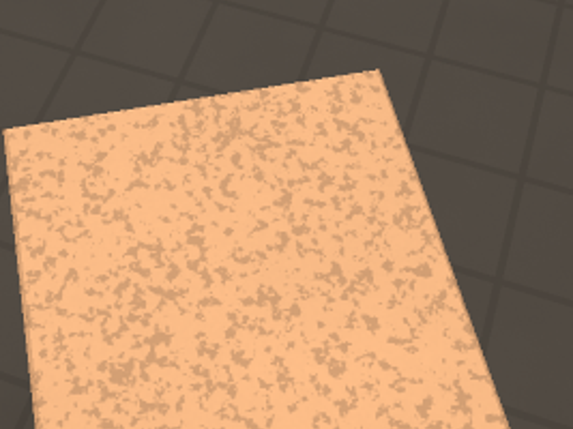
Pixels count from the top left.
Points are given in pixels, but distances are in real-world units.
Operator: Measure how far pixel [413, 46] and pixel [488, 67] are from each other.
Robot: About 23 mm.
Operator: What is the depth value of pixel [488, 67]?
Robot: 260 mm, roughly.
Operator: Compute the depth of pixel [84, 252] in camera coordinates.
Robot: It's roughly 122 mm from the lens.
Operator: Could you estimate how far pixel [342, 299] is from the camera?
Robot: I'd estimate 122 mm.
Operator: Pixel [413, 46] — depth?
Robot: Pixel [413, 46] sits about 262 mm away.
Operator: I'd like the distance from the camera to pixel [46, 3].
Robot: 259 mm, roughly.
